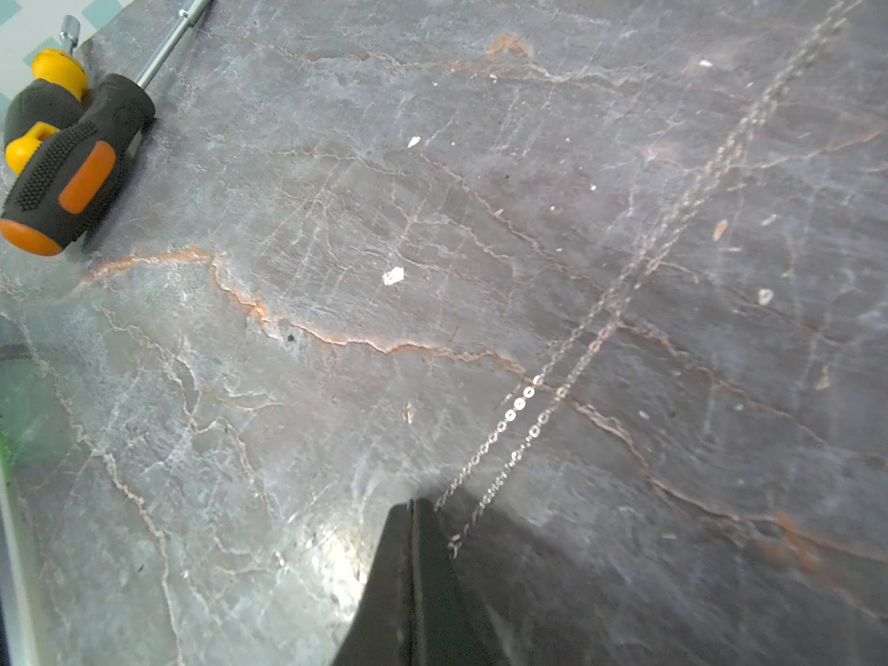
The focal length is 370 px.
The screwdriver seen at (71, 178), left of the hand or right of it? Tell me briefly.
Left, no doubt.
fingertips to the screwdriver seen at (71, 178), forward component along the gripper's pointing direction only? Tell me briefly.
4.7 in more.
